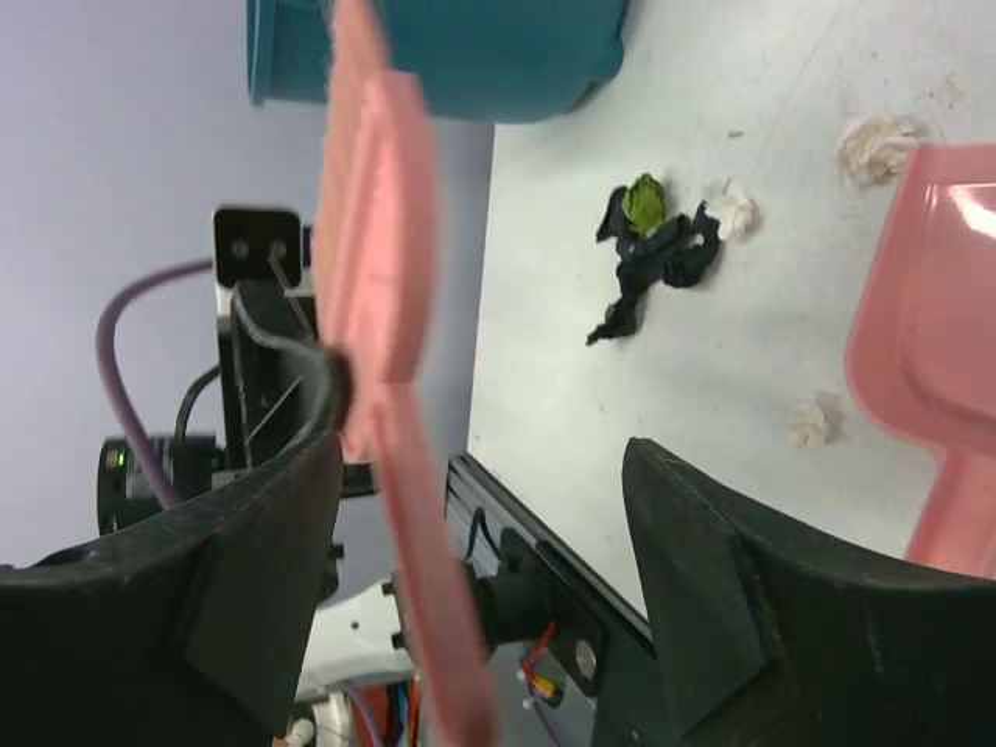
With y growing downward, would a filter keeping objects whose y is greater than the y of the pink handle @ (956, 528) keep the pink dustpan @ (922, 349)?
no
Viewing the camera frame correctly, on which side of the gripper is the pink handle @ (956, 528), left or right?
right
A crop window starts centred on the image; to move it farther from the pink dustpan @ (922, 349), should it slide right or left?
left
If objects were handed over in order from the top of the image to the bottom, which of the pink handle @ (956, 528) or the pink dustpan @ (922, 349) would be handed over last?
the pink handle
